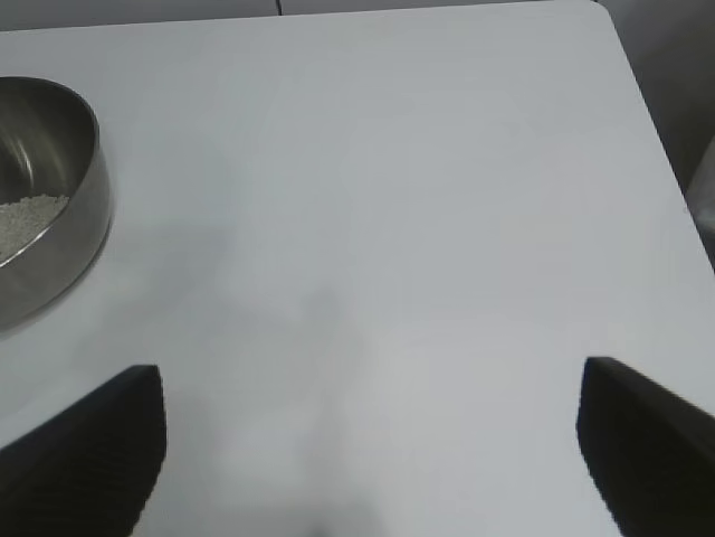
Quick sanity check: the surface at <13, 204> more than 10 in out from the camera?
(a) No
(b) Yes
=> b
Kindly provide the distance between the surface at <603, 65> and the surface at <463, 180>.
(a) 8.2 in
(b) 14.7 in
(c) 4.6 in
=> a
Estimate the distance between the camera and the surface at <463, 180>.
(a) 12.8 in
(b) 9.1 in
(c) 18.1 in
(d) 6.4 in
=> c
